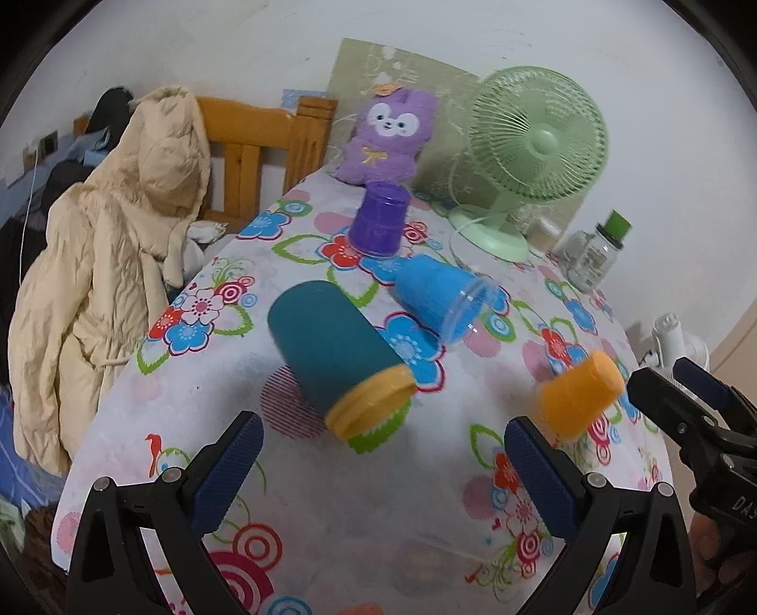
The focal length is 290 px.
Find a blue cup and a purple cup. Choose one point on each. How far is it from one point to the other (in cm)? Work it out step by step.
Blue cup: pixel (445, 295), depth ≈ 24.4 cm
Purple cup: pixel (377, 227), depth ≈ 31.5 cm
Difference across the image ≈ 10.5 cm
Depth difference = 31.5 - 24.4 = 7.1 cm
Straight-line distance = √(difference across the image² + depth difference²) = √(10.5² + 7.1²) = 12.7 cm
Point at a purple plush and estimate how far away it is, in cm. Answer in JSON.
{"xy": [395, 125], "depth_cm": 40.6}
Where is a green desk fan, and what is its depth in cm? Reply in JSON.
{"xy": [537, 133], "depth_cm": 27.3}
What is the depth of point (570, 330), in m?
0.383
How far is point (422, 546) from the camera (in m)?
0.153
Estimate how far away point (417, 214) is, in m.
0.473
